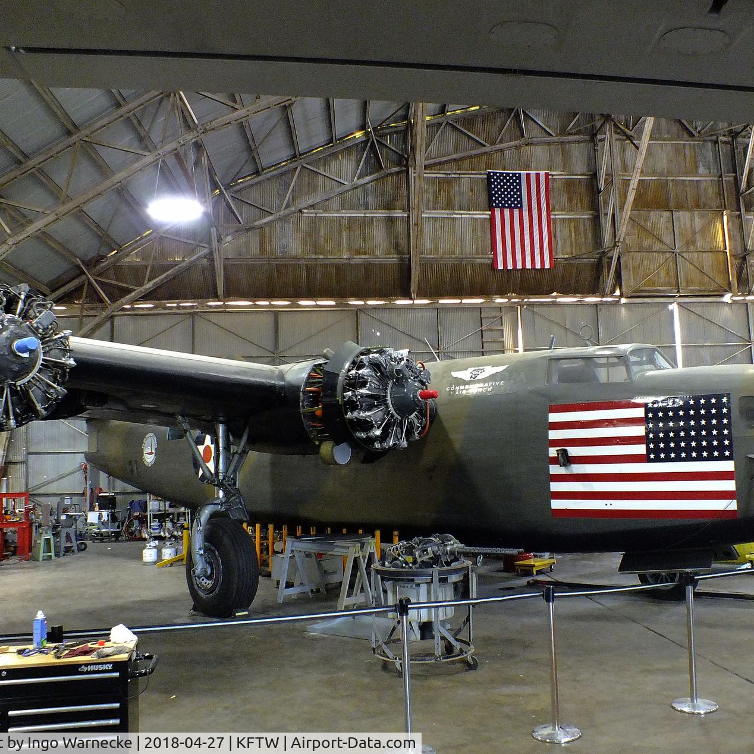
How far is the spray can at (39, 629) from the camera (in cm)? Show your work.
Endpoints: (40, 610), (40, 648)
True size ≈ 26.0 cm
Apparent size = 648 − 610 = 38 px
Focal length ≈ 740 px
Distance from the camera = focal length × true size / apparent size = 740 × 26.0 / 38 = 506.3 cm
